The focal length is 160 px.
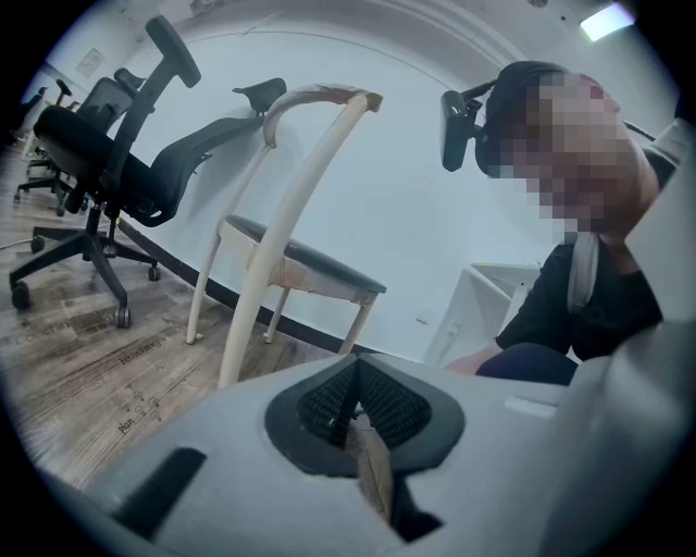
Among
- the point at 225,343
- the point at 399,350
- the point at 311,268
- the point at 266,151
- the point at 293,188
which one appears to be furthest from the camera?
the point at 399,350

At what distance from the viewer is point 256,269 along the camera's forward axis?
0.571 feet

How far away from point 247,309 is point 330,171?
0.797 m

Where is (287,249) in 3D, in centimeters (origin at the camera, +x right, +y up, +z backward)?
(-8.0, 3.3, -19.3)

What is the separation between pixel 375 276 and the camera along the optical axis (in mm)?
818

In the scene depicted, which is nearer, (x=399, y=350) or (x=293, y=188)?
(x=293, y=188)

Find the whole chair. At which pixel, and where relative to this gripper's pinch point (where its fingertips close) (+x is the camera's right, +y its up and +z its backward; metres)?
(288, 256), offset (-0.087, 0.078, -0.085)

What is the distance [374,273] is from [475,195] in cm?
87.8

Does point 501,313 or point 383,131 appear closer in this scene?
point 383,131

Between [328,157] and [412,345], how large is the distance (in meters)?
0.977

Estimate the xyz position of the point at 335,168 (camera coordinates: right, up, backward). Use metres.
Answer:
(-0.086, 0.546, -0.740)

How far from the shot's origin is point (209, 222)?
0.664m

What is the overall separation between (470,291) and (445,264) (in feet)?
0.890

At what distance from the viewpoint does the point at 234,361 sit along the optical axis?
0.178 meters

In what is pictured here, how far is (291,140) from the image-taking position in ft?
2.276

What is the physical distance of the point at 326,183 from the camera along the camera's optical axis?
742mm

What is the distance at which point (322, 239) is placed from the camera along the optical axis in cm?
76.4

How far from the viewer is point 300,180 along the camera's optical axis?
17.4cm
